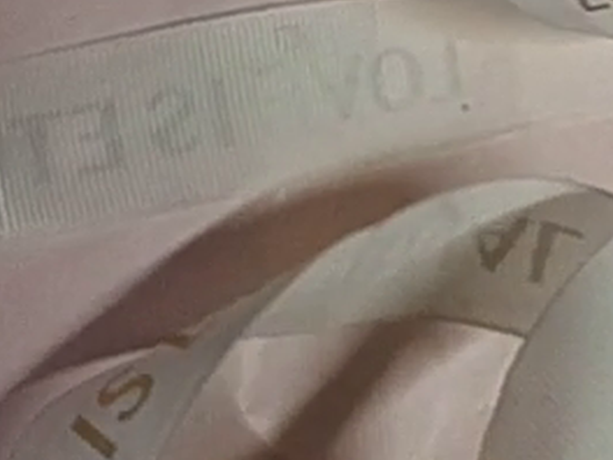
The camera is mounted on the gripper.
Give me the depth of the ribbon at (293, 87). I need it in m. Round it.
0.12 m.
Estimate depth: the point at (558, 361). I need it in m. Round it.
0.10 m.
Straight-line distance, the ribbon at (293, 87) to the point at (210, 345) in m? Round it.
0.04 m.
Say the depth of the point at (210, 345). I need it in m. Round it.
0.10 m.
